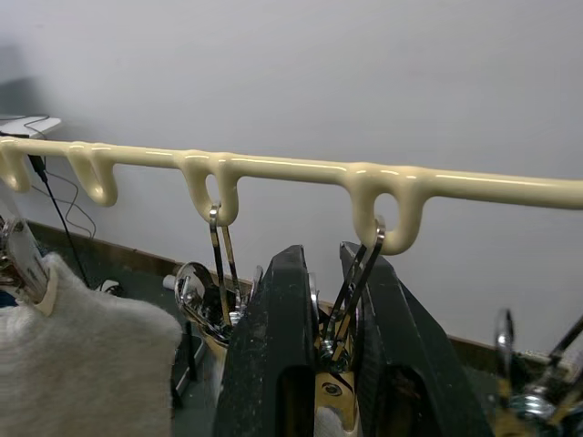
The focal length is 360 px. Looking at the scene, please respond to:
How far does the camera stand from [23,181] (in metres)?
0.135

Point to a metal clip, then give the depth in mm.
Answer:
[333,342], 76 mm

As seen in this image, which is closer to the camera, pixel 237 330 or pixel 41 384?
pixel 237 330

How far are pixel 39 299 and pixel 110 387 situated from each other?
1.92 inches

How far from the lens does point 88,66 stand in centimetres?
82.0

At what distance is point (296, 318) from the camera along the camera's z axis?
66 millimetres

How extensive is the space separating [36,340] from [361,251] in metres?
0.119

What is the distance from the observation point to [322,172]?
0.081m

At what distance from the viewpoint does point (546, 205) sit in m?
0.065

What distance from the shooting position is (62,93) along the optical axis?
2.849 ft

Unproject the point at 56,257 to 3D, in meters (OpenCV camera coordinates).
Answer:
(-0.096, 0.016, 0.144)

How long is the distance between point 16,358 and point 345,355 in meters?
0.121

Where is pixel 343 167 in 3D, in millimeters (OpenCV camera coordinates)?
(11, -11, 79)

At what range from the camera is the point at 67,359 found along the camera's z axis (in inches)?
5.18

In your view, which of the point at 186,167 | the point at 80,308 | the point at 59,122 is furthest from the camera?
the point at 59,122

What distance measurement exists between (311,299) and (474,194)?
39 mm

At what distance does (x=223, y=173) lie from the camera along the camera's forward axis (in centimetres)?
9.2
